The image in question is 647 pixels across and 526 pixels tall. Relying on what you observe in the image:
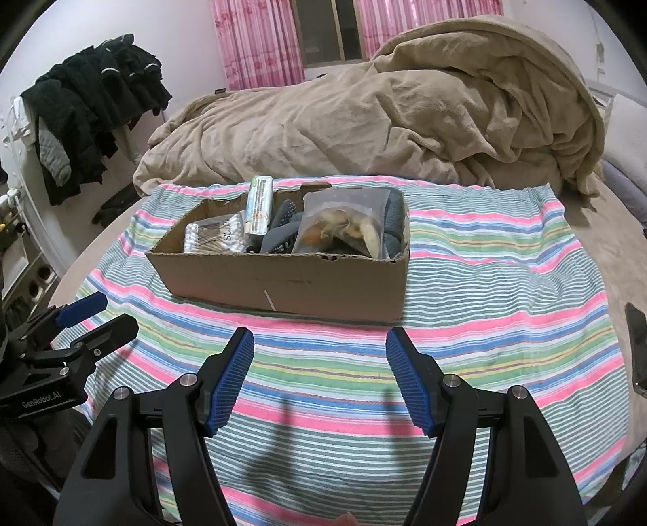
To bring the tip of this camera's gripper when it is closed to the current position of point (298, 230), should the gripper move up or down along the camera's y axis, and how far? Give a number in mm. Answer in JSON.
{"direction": "up", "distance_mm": 68}

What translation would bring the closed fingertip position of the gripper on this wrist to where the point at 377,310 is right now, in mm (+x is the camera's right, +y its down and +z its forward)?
(44, -1, 60)

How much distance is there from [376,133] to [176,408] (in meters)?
0.413

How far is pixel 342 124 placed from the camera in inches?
14.55

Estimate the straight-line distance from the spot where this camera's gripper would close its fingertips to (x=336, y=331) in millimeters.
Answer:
79

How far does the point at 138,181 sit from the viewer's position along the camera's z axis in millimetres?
661

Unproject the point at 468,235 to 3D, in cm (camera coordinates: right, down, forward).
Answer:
(19.3, -3.9, 28.2)

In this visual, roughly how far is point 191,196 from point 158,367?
362 mm

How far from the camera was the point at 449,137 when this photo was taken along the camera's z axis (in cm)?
33.2

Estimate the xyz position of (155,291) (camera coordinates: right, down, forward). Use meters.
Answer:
(-0.211, 0.034, 0.269)

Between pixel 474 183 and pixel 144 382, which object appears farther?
pixel 474 183

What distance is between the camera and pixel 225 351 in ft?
0.304

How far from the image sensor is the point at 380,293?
0.175 m

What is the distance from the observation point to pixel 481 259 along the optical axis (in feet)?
0.840

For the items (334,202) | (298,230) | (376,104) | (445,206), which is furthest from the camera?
(376,104)

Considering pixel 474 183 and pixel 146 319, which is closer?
pixel 146 319

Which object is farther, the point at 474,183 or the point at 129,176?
the point at 129,176

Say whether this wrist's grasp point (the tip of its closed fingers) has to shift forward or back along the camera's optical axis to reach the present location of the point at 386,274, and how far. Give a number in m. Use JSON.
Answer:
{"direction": "forward", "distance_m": 0.032}

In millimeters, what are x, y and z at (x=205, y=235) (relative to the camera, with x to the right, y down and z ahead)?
(-127, -33, 255)

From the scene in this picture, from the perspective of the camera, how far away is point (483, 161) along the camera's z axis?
340 mm

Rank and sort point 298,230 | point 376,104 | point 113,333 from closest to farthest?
point 113,333
point 298,230
point 376,104

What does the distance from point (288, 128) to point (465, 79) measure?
34.7 cm

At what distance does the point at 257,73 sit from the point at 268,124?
98.98 inches

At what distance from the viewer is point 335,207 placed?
195 millimetres

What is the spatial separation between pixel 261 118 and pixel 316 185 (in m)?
0.402

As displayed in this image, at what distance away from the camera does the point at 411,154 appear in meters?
0.351

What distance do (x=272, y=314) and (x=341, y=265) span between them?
97 millimetres
